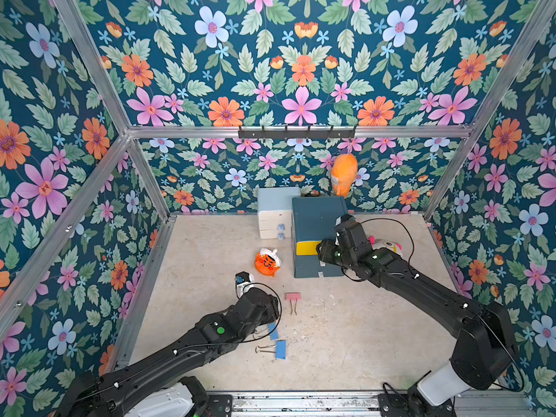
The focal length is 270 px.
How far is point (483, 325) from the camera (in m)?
0.44
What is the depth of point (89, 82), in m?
0.80
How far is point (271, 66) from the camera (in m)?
0.81
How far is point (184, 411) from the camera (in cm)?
62.3
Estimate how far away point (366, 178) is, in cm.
113.6
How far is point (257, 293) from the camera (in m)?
0.62
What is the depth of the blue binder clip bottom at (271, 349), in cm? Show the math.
Physical span ≈ 10.0 cm
Edge pixels: (255, 349), (287, 349)
Apparent span = 287 - 255 = 32 px
Depth = focal length × physical span / apparent span = 270 × 10.0 / 32 = 84.4 cm
